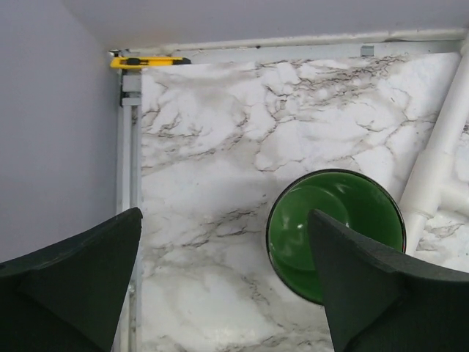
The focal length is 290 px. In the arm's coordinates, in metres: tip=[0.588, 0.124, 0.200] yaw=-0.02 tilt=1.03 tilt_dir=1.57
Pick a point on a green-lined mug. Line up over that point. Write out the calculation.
Green-lined mug: at (289, 243)
Where the gripper would land: (236, 221)
Gap right in the image ≈ 0.056 m
Gap up in the image ≈ -0.024 m
Image right, in the arm's axes = (cos(yaw), sin(yaw)) = (cos(-0.02), sin(-0.02)) = (1.000, -0.020)
Image up, in the arm's axes = (-sin(yaw), cos(yaw)) = (0.020, 1.000)
Move = gap right × image right + gap up × image up = 0.056 × (1.000, -0.020) + (-0.024) × (0.020, 1.000) = (0.056, -0.025) m
New position = tip + move = (0.588, 0.124) + (0.056, -0.025) = (0.644, 0.099) m
Distance to move = √(0.056² + (-0.025)²) = 0.061 m
Lined up already (within 0.02 m)? 0.061 ≥ 0.02, so no
